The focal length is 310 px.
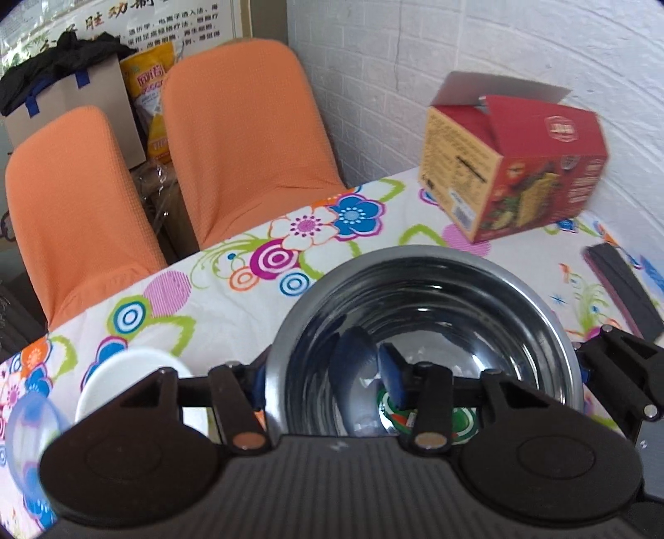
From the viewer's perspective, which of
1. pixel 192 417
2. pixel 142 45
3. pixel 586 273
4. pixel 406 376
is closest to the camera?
pixel 406 376

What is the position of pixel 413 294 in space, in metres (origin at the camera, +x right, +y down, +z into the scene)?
(0.034, 0.009, 0.145)

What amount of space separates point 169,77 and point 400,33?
19.18 inches

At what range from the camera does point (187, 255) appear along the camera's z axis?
0.875 m

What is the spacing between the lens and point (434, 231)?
31.1 cm

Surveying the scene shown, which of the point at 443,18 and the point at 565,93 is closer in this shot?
the point at 565,93

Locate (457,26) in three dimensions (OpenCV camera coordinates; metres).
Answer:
(0.196, -0.426, 0.371)

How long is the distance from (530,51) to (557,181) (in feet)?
0.759

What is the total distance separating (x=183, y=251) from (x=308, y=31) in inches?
31.30

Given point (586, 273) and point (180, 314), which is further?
point (586, 273)

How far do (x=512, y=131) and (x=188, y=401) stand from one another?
0.289m

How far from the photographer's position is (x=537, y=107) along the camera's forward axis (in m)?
0.223

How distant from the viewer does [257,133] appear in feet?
2.043

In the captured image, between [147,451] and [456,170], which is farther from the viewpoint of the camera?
[456,170]

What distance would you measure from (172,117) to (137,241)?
269 millimetres

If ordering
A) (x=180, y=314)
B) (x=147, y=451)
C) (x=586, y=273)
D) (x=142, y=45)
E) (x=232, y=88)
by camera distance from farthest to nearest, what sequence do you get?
(x=142, y=45) > (x=232, y=88) > (x=586, y=273) > (x=180, y=314) > (x=147, y=451)

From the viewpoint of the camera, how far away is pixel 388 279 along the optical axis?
13.9 cm

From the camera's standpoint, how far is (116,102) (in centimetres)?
57.0

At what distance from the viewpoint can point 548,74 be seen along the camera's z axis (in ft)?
0.965

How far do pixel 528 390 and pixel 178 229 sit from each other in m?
0.933

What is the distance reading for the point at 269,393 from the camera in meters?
0.100

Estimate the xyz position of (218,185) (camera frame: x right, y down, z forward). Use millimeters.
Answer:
(-274, -199, 628)

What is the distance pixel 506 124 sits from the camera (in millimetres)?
215
